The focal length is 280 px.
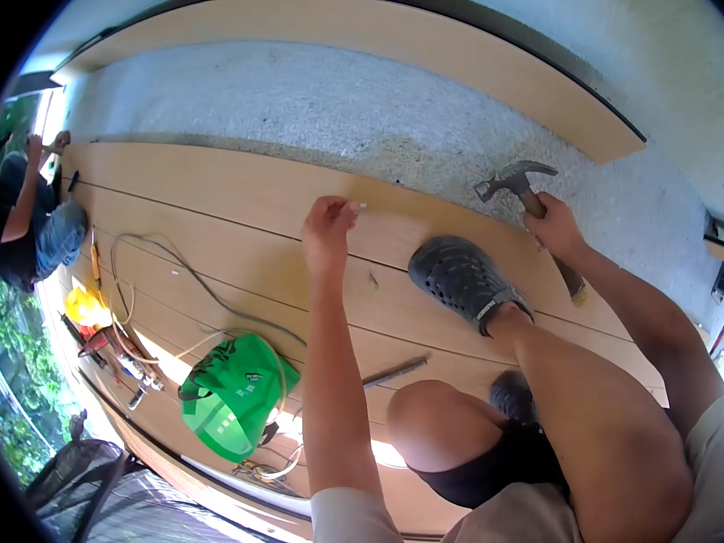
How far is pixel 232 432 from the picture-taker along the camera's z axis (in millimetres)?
579

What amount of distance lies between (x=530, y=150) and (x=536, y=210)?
0.138 meters

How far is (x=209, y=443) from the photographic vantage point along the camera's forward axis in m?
0.505

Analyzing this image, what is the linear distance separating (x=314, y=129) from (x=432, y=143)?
0.225 meters

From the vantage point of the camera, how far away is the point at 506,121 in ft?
1.373

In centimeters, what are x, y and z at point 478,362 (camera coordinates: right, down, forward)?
(26.7, 21.2, 58.3)

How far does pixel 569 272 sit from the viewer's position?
37.8 centimetres

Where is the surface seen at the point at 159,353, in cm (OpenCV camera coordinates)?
(-73.6, 28.2, 77.1)

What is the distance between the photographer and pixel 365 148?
0.483 metres

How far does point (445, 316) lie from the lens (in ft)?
1.828

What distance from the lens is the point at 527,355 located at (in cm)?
31.9

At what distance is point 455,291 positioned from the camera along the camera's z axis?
1.506ft

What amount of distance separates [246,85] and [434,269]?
0.547 m

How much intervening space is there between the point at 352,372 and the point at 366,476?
0.470ft

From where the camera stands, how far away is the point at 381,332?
56.4cm

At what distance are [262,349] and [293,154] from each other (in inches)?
16.91

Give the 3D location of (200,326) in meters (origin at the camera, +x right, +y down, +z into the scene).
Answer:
(-0.458, 0.149, 0.679)

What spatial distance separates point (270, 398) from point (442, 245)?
451mm
